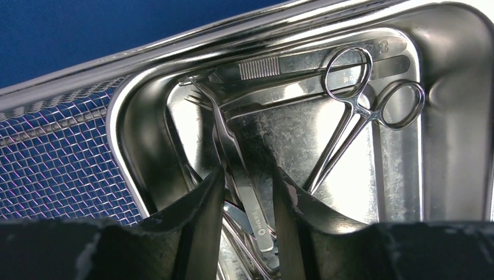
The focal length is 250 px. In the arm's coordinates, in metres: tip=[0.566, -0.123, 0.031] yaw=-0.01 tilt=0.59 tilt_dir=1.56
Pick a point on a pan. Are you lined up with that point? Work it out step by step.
Pan: pixel (448, 134)
Where the gripper would land: (247, 170)
Error right in the image ≈ 0.107 m
Error up in the image ≈ 0.025 m
Image right, in the arm's axes = (cos(yaw), sin(yaw)) = (cos(-0.01), sin(-0.01)) = (1.000, -0.010)
Image up, in the arm's axes = (-sin(yaw), cos(yaw)) = (0.010, 1.000)
Move = error right × image right + error up × image up = 0.107 × (1.000, -0.010) + 0.025 × (0.010, 1.000) = (0.107, 0.024) m
Goal = tip + move = (0.566, -0.123) + (0.107, 0.024) = (0.673, -0.099) m
Length of the move = √(0.107² + 0.024²) = 0.110 m
Lined up (within 0.02 m)? 0.110 ≥ 0.02, so no
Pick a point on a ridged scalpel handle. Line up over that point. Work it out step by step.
Ridged scalpel handle: pixel (273, 68)
Where the gripper would land: (247, 170)
Error right in the image ≈ 0.013 m
Error up in the image ≈ 0.059 m
Image right, in the arm's axes = (cos(yaw), sin(yaw)) = (cos(-0.01), sin(-0.01)) = (1.000, -0.010)
Image up, in the arm's axes = (-sin(yaw), cos(yaw)) = (0.010, 1.000)
Move = error right × image right + error up × image up = 0.013 × (1.000, -0.010) + 0.059 × (0.010, 1.000) = (0.014, 0.059) m
Goal = tip + move = (0.566, -0.123) + (0.014, 0.059) = (0.580, -0.064) m
Length of the move = √(0.014² + 0.059²) = 0.061 m
Lined up before moving (within 0.02 m)? 0.061 ≥ 0.02, so no
